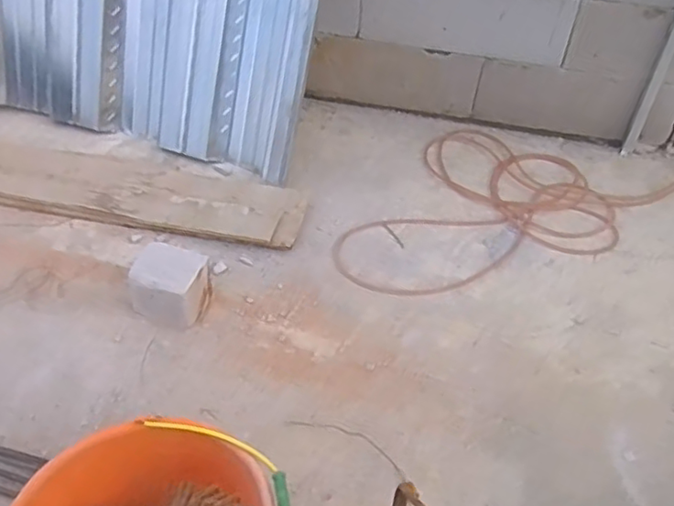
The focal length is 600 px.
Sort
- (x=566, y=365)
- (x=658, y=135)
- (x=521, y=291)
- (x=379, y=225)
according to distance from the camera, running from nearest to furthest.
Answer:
(x=566, y=365) < (x=521, y=291) < (x=379, y=225) < (x=658, y=135)

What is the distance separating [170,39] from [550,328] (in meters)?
1.312

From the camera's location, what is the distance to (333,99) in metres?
2.149

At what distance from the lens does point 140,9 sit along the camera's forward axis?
177.8cm

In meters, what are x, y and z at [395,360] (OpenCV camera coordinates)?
(0.125, 0.230, 1.289)

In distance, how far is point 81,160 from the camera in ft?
5.855

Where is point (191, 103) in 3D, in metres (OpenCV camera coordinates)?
(-0.423, -0.438, 1.793)

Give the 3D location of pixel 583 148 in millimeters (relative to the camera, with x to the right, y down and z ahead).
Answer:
(860, -365, 2064)

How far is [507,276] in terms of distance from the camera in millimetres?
1487

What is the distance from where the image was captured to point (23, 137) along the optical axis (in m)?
1.889

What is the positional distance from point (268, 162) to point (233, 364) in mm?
664

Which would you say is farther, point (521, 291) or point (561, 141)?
point (561, 141)

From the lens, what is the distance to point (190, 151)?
6.064ft

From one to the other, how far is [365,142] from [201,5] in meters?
0.623

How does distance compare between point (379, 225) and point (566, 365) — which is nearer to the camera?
point (566, 365)

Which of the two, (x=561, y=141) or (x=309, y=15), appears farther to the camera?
(x=561, y=141)

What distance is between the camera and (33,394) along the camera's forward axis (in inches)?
44.68

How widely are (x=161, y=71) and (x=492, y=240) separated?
42.73 inches

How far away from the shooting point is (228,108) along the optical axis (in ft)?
5.836

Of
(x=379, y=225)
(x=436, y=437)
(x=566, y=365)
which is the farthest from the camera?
(x=379, y=225)

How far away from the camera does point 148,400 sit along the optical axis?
1143 mm

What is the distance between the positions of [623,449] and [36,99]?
189.9 centimetres

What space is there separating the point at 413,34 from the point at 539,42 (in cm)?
40.2
